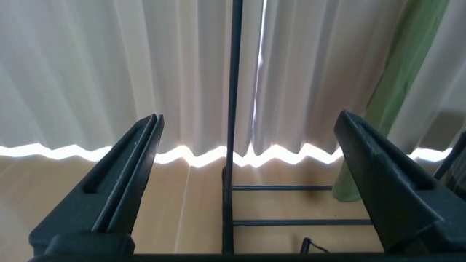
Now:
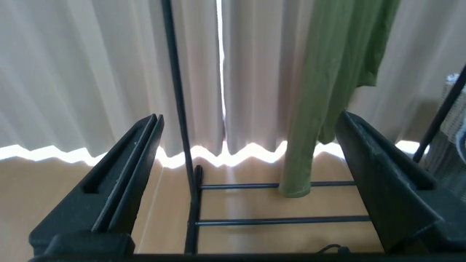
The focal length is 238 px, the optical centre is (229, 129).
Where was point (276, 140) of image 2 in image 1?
[301, 142]
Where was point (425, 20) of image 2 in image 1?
[457, 33]
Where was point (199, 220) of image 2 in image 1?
[232, 220]
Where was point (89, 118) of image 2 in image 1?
[118, 116]
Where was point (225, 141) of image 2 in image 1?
[251, 142]
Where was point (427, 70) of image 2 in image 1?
[453, 80]
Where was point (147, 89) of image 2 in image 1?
[181, 88]
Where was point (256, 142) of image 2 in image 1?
[280, 143]
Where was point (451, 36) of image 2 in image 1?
out of view
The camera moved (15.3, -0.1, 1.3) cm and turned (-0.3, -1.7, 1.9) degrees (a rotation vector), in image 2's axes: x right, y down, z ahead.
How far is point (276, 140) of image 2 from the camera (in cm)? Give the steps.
Same point in image 1: (301, 142)
Lens distortion: small
Corrected for the turn = (301, 142) rotated by (0.3, 1.7, -1.9) degrees = (309, 138)
Shift in x = 309 − 276 = 33 px
Pixels from centre = 309 − 229 = 80 px
Depth = (focal length × move right − pixels from centre × move ahead) / shift = (238 × 15.3 − 80 × 1.3) / 33 = (3641.4 − 104) / 33 = 3537.4 / 33 = 107.2 cm
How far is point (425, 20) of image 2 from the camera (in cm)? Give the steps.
Same point in image 1: (457, 33)
Lens distortion: small
Corrected for the turn = (457, 33) rotated by (0.3, 1.7, -1.9) degrees = (468, 21)
Shift in x = 468 − 425 = 43 px
Pixels from centre = 468 − 229 = 239 px
Depth = (focal length × move right − pixels from centre × move ahead) / shift = (238 × 15.3 − 239 × 1.3) / 43 = (3641.4 − 310.7) / 43 = 3330.7 / 43 = 77.5 cm
